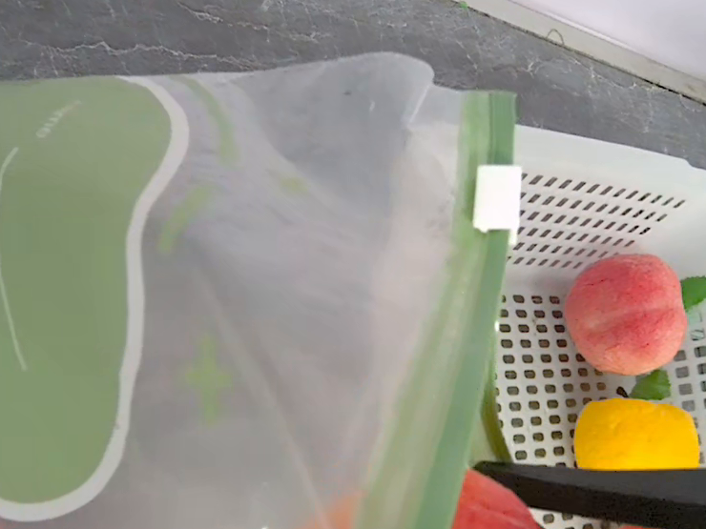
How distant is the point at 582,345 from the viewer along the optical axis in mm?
395

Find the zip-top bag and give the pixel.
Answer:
(46, 239)

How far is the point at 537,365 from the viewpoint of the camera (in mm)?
412

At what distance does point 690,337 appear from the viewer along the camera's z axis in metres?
0.401

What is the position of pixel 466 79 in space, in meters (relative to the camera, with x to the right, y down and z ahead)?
(0.081, -0.120, 0.464)

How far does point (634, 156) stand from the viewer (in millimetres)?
352

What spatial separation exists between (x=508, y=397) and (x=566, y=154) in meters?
0.145

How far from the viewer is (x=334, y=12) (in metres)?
0.428

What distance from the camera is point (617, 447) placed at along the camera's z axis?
35.3 centimetres

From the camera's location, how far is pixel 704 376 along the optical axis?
39.0 centimetres

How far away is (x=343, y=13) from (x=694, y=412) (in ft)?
1.070

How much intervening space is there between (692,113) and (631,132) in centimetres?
8.1

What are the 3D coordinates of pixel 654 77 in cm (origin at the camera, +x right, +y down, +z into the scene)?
(26.9, -15.4, 58.0)

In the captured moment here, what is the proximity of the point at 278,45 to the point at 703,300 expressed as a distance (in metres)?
0.302

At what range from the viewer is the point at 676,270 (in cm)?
41.1
